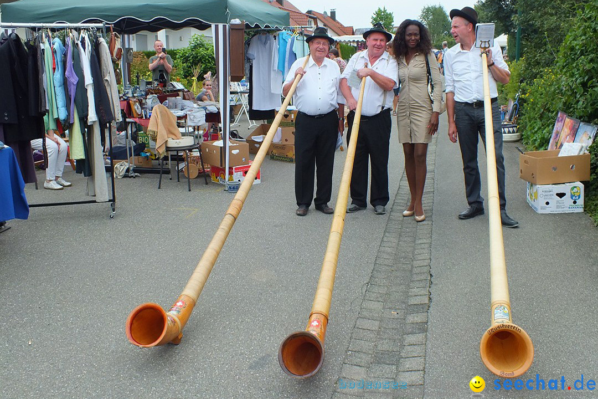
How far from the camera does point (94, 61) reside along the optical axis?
641cm

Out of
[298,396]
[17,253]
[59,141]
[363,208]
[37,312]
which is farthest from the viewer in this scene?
[59,141]

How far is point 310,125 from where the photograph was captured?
670 cm

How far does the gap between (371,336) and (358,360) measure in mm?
364

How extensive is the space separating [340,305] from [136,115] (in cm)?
644

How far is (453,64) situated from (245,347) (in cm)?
389

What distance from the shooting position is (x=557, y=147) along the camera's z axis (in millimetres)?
7910

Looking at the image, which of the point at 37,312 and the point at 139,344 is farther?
the point at 37,312

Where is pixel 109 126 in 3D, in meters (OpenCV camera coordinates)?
(-2.20, -0.85, 6.78)

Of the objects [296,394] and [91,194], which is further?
[91,194]

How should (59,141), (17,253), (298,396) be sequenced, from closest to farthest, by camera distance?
(298,396), (17,253), (59,141)

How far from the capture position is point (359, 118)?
5324 mm

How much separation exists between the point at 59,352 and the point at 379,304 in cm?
229

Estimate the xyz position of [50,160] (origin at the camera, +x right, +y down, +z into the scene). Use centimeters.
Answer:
(-363, -56, 848)

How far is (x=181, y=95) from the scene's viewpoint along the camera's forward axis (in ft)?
37.0

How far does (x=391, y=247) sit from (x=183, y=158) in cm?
536

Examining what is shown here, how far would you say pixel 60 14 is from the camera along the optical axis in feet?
31.4

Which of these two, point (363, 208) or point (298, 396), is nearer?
point (298, 396)

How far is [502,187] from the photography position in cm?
605

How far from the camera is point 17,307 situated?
4438mm

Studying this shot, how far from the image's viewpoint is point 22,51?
20.2ft

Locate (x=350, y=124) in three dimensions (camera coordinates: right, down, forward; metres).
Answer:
(0.60, -0.87, 6.82)

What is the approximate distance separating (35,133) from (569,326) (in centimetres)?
558
